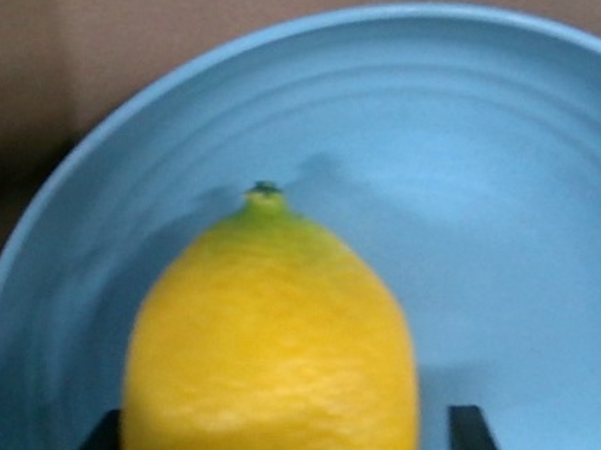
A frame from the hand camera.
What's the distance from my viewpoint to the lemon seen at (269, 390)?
Approximately 11.5 centimetres.
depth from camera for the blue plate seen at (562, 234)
15.9 centimetres.
